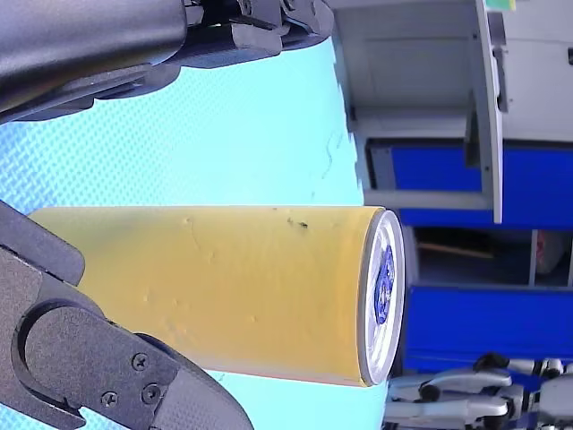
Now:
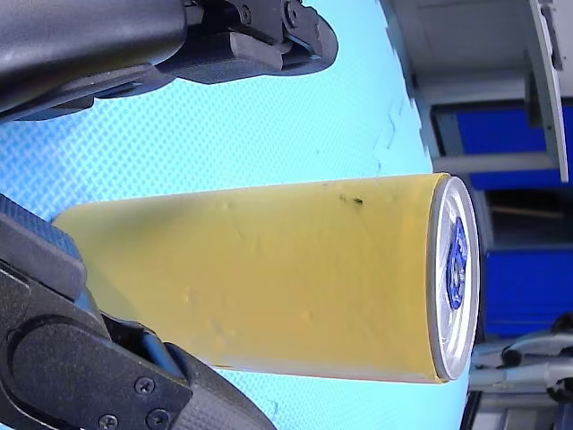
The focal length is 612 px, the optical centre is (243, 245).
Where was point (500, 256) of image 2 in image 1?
[425, 292]
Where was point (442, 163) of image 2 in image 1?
[373, 196]
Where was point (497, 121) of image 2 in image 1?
[433, 158]
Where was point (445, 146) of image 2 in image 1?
[377, 179]
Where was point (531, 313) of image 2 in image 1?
[453, 350]
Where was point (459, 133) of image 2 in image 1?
[393, 167]
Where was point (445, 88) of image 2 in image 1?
[383, 122]
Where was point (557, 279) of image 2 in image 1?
[482, 319]
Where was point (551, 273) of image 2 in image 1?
[476, 312]
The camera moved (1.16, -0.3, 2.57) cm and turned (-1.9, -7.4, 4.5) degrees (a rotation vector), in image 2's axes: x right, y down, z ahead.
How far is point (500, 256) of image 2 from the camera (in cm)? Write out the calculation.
Match in image 1: (425, 292)
Lens distortion: too large to triangulate
Depth by eye ≈ 318.9 cm
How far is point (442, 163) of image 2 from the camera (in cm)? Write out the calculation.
Match in image 1: (373, 196)
Lens distortion: too large to triangulate
Depth by eye ≈ 186.7 cm
